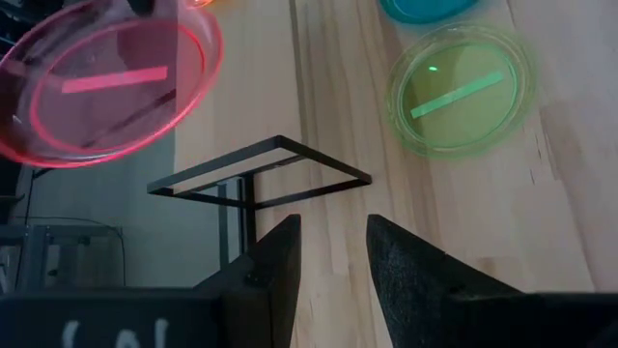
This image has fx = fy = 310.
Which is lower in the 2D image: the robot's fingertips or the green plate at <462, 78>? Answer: The robot's fingertips.
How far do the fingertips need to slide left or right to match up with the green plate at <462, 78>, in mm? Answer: 159 millimetres right.
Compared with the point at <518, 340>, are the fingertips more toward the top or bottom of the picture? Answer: Top.
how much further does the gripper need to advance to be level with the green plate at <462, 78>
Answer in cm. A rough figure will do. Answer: 27 centimetres.
